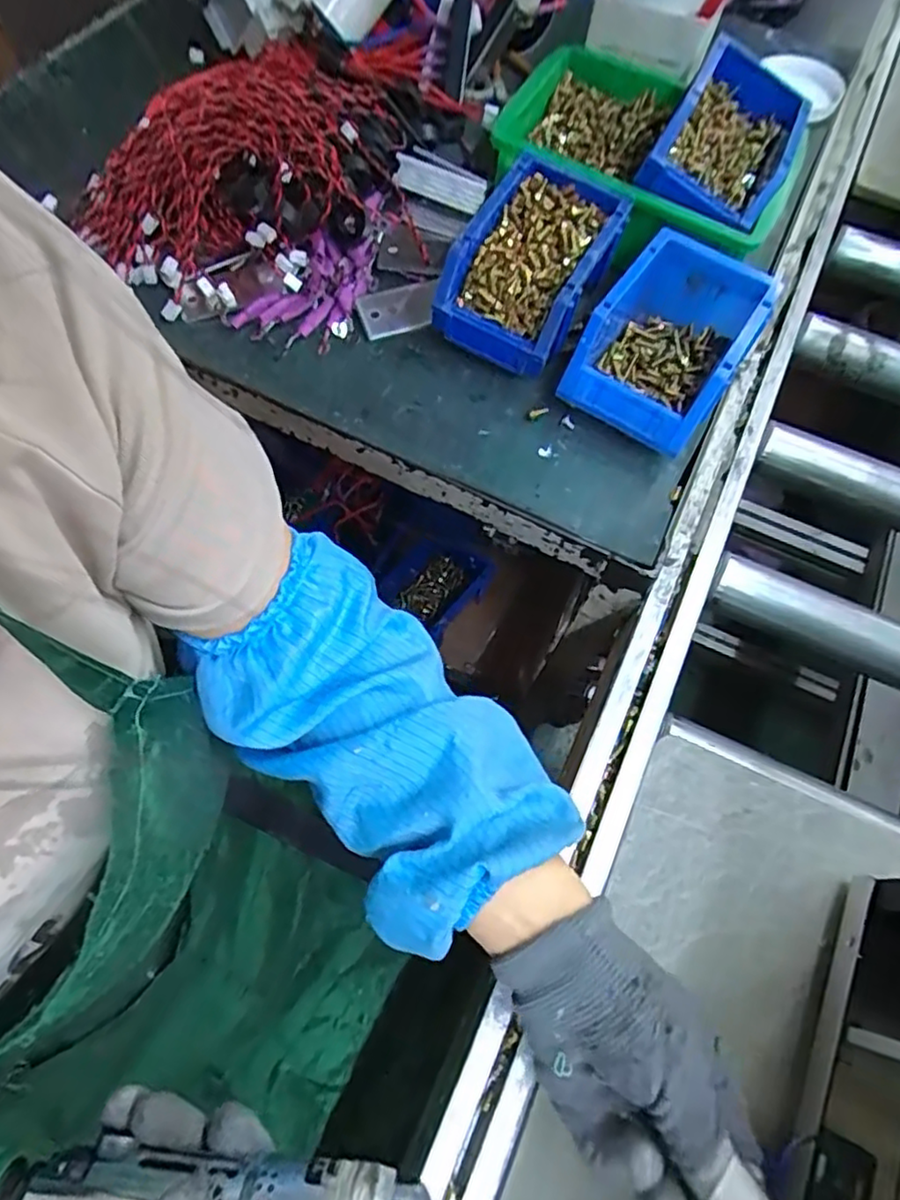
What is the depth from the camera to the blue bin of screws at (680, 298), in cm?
52.2
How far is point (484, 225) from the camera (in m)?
0.496
